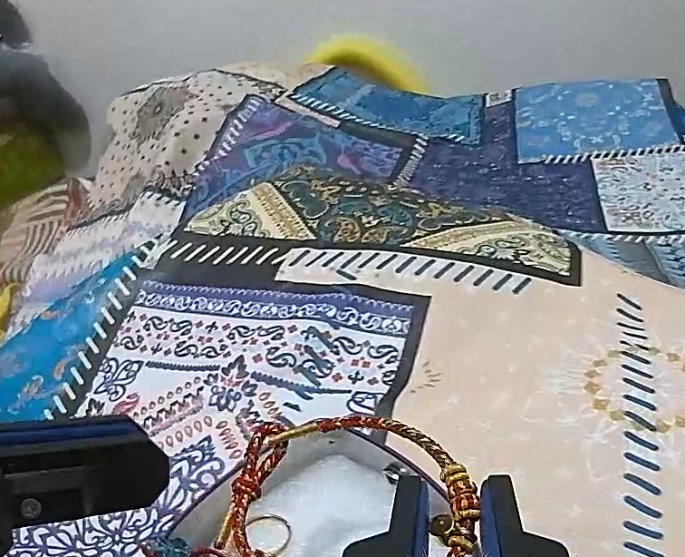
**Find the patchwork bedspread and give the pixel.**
(553, 393)

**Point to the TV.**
not in this picture

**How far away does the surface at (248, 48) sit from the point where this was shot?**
approximately 143.4 centimetres

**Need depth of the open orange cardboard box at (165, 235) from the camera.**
can't see any open orange cardboard box

